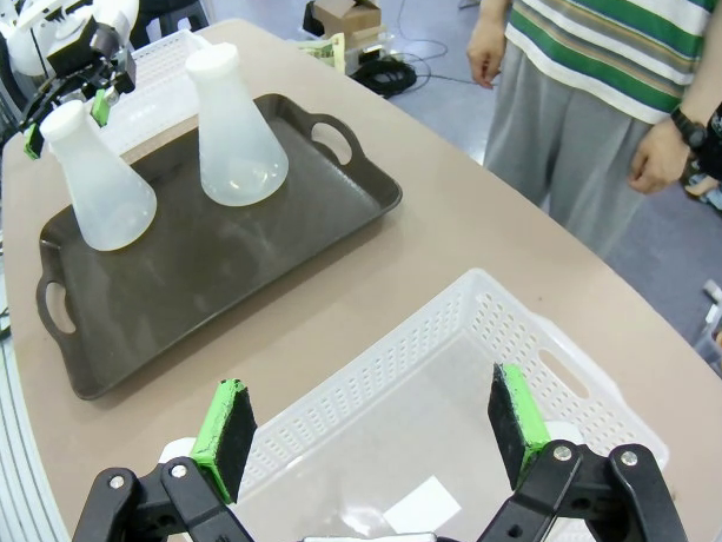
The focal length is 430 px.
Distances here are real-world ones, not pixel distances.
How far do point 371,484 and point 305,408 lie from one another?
0.085 m

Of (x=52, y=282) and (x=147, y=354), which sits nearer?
(x=147, y=354)

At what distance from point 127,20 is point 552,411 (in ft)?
2.102

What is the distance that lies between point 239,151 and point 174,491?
1.267 feet

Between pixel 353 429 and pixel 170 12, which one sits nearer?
pixel 353 429

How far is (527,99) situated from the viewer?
72.4cm

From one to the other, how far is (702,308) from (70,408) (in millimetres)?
1982

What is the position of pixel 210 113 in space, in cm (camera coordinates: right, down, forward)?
(-14.7, -15.4, 38.0)

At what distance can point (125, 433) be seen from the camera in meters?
0.330

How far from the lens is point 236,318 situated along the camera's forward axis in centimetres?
39.4

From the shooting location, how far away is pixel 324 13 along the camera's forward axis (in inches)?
80.34

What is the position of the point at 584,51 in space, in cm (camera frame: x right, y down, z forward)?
(33.8, -33.6, 52.6)

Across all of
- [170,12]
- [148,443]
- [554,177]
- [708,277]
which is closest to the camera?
[148,443]

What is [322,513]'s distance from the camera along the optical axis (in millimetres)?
290

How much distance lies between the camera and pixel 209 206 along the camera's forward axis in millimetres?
473

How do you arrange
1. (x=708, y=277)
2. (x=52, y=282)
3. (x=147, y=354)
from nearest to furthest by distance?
(x=147, y=354)
(x=52, y=282)
(x=708, y=277)

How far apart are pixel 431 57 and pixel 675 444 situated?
8.262 ft

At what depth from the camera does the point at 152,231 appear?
0.458 m

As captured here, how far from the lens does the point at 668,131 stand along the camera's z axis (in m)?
0.478

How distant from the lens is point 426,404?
337 millimetres

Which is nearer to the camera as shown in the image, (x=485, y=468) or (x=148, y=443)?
(x=485, y=468)

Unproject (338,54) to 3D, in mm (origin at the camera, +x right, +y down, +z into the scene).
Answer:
(-106, -1020, 1839)

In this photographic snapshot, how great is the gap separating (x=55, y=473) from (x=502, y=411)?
0.415 meters
